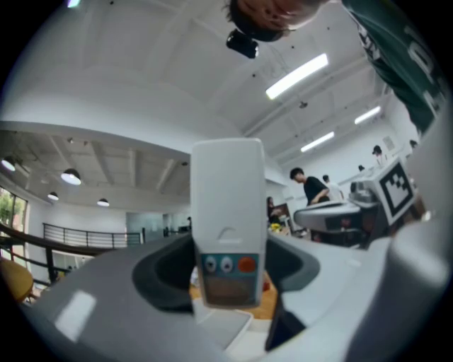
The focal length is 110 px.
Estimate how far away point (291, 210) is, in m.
4.179
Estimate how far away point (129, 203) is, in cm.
398.9
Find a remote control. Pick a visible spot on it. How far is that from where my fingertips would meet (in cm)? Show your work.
Where the fingertips would meet: pixel (234, 230), depth ≈ 11.0 cm
Remote control: pixel (228, 218), depth ≈ 7.7 cm
Forward = object depth − fingertip depth = 7.7 − 11.0 = -3.3 cm
Right of the fingertips ≈ -0.7 cm
Down from the fingertips ≈ -2.5 cm
Straight-line distance = √(forward² + right² + down²) = √((-3.3)² + (-0.7)² + (-2.5)²) = 4.2 cm
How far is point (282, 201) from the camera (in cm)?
470.8
